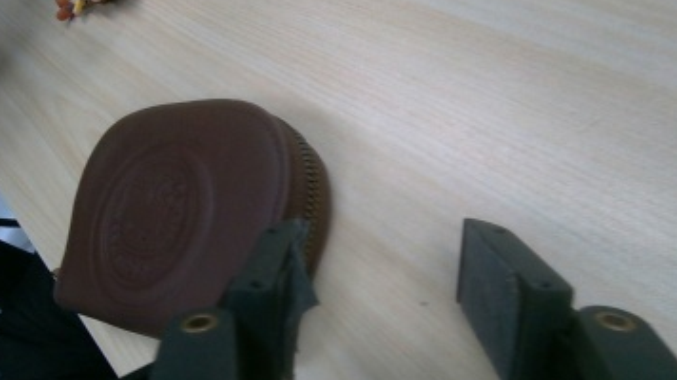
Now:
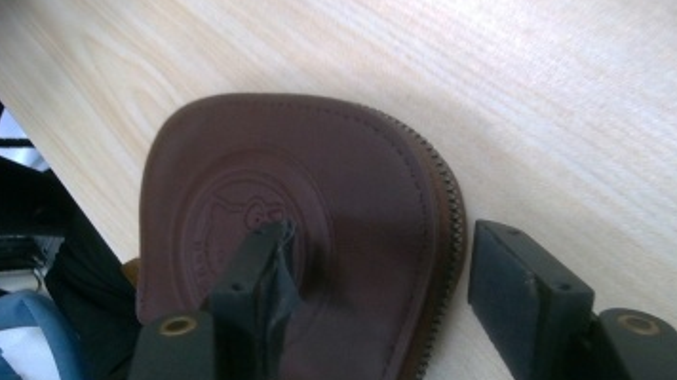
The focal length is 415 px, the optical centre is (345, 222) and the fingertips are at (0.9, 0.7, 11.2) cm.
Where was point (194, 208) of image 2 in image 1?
[117, 193]
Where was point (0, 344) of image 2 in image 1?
out of view
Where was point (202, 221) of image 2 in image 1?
[122, 202]
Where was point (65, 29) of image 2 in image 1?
[40, 91]
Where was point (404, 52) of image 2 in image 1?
[288, 81]
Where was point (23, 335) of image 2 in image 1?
out of view
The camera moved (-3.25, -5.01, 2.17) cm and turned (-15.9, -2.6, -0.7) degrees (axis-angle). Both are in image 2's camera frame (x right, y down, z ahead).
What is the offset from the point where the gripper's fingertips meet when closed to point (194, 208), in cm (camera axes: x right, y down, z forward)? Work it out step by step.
Same point in image 1: (117, 193)
Lens distortion: small
With the camera's turn undone = (117, 193) rotated by (15.9, 2.6, 0.7) degrees = (129, 71)
Parallax in y = 71 − 208 = -137 px
Pixels from centre = 71 − 222 = -151 px
Depth = (focal length × move down − pixels from centre × move ahead) / parallax = (415 × (-5.01) − (-151) × 2.17) / (-137) = (-2079.15 − (-327.67)) / (-137) = -1751.48 / (-137) = 12.8 cm
Right of the camera = (x − centre x) × depth / focal length = (194 − 345) × 12.8 / 415 = -4.7 cm
Down from the camera = (y − centre y) × depth / focal length = (208 − 222) × 12.8 / 415 = -0.4 cm
Offset = (right, down, depth) − fingertips = (-4.7, -0.4, 12.8) − (0.9, 0.7, 11.2) = (-5.6, -1.1, 1.6) cm
If I closed now, would that point be between the fingertips? no
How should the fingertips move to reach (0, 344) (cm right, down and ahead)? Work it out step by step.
Same point in image 1: out of view, so can't triangulate
Depth ≈ 21.4 cm
Right of the camera ≈ -18.0 cm
Down from the camera ≈ 6.4 cm
Offset = (right, down, depth) − fingertips = (-18.0, 6.4, 21.4) − (0.9, 0.7, 11.2) = (-18.9, 5.7, 10.2) cm
If I closed now, would that point be between the fingertips? no
